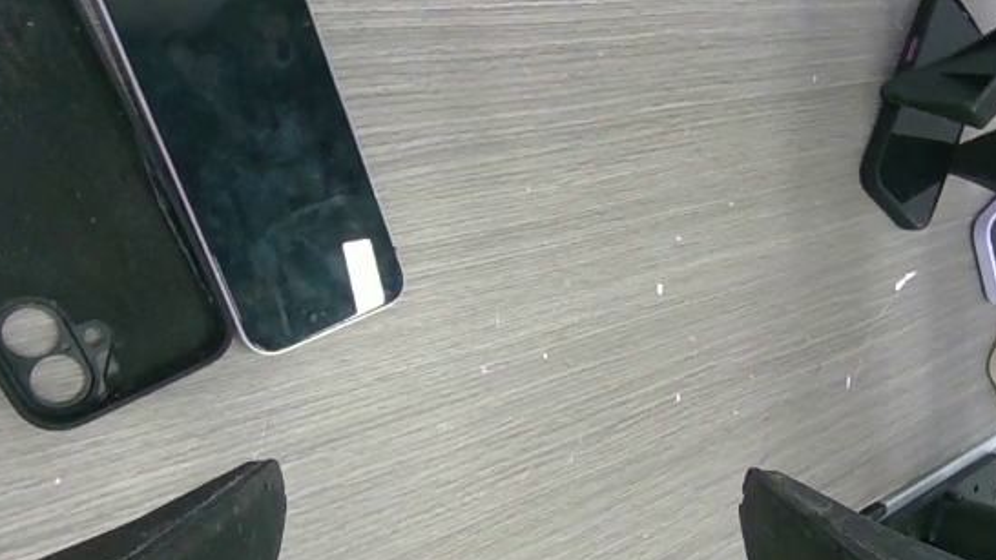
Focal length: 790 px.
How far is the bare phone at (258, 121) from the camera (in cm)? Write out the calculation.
Physical size ≈ 6.7 cm
Opposite edges: (172, 160), (335, 87)
Size in pixels = sqrt((335 - 172)^2 + (160 - 87)^2) = 179 px
Depth = focal length * physical size / size in pixels = 790 * 6.7 / 179 = 29.6 cm
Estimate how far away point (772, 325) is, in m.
0.475
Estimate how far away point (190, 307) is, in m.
0.285
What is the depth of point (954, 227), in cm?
57.8
